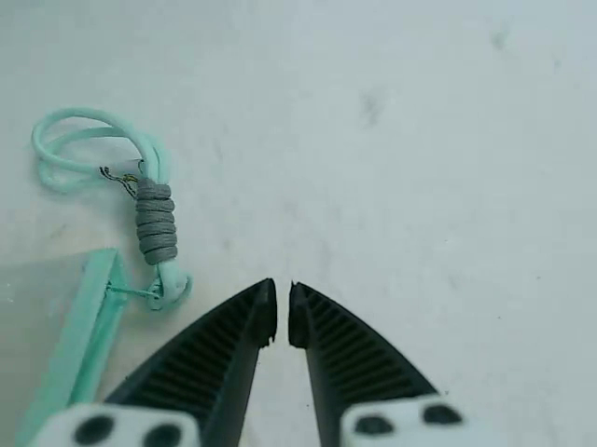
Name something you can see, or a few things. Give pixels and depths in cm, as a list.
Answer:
- single grey wrap [156, 223]: 19.9 cm

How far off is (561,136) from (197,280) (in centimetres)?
23.4

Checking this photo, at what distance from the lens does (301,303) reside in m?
0.123

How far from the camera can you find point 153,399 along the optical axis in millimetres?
82

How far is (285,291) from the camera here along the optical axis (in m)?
0.215

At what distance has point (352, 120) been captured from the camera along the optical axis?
263mm

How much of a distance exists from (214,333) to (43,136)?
0.214 metres

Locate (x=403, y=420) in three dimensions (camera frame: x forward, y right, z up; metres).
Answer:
(0.074, 0.017, -0.035)

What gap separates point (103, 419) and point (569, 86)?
0.320 metres

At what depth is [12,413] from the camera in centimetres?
18.6

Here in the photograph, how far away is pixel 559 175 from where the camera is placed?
249mm

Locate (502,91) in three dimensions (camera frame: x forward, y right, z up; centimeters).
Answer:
(27.7, 12.7, 8.7)

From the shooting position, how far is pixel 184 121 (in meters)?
0.259

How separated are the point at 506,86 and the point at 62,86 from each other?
0.288 metres

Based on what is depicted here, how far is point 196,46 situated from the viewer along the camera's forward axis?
28.6cm

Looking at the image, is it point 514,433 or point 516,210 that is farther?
point 516,210

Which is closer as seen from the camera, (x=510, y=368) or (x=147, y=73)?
(x=510, y=368)

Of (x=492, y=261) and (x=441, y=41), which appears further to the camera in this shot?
(x=441, y=41)
